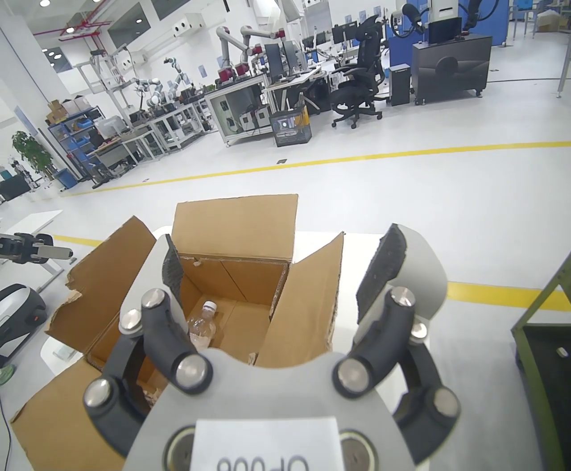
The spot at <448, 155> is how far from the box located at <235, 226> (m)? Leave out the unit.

2.16

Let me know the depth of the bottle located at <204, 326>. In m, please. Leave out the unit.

0.47

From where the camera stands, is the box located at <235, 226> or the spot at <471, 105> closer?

box located at <235, 226>

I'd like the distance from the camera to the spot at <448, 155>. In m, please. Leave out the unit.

1.78

